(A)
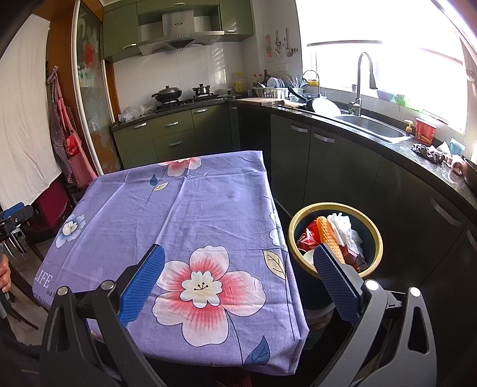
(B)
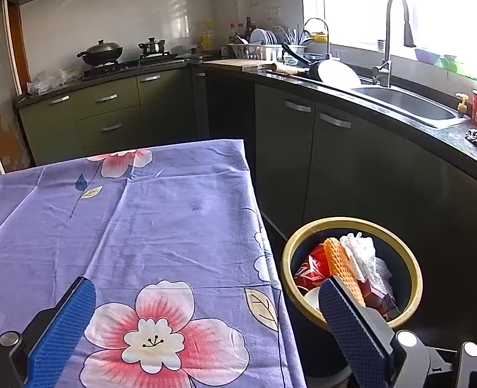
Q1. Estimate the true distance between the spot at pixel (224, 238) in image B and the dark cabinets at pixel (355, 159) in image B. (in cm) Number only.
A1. 57.6

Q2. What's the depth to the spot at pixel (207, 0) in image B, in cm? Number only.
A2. 206.9

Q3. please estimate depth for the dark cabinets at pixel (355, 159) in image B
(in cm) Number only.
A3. 77.9

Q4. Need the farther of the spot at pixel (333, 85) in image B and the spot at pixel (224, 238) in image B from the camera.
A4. spot at pixel (333, 85) in image B

